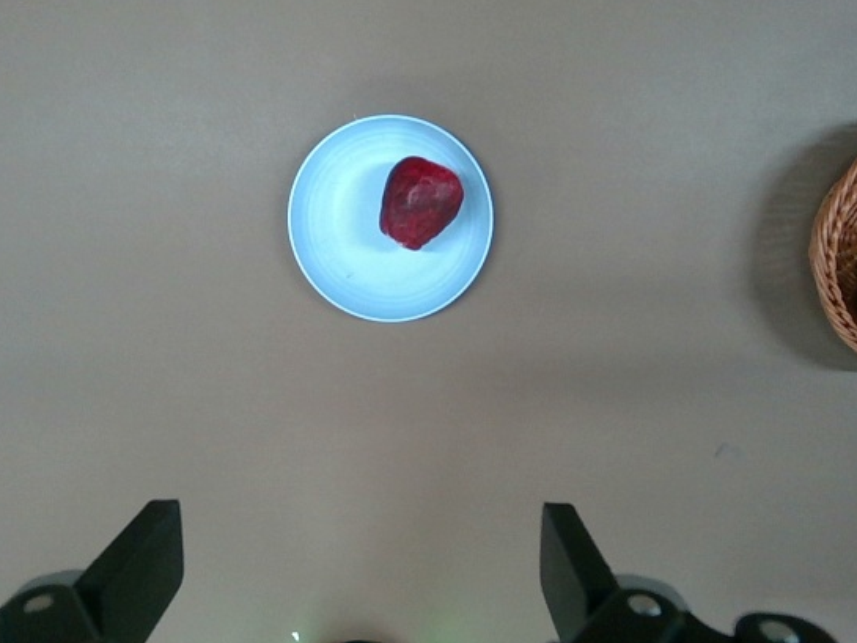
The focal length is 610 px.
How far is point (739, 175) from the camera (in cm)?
59.2
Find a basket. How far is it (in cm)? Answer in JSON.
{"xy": [845, 247], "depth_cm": 56.8}
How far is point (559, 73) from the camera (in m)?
0.581
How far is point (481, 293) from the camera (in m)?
0.623
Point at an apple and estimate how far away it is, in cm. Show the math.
Position in the image: (420, 202)
Opposite edges: (399, 243), (438, 164)
Span in pixels = sqrt((438 - 399)^2 + (243 - 164)^2) = 88 px
Physical span ≈ 7.7 cm
Distance = focal length * physical span / span in pixels = 610 * 7.7 / 88 = 53.4 cm
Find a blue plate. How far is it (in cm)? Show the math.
Position in the image: (349, 247)
Opposite edges: (390, 115), (390, 323)
Span in pixels = 323 - 115 = 208 px
Physical span ≈ 20.1 cm
Distance = focal length * physical span / span in pixels = 610 * 20.1 / 208 = 58.9 cm
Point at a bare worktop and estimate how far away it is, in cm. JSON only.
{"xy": [79, 159], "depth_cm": 61.4}
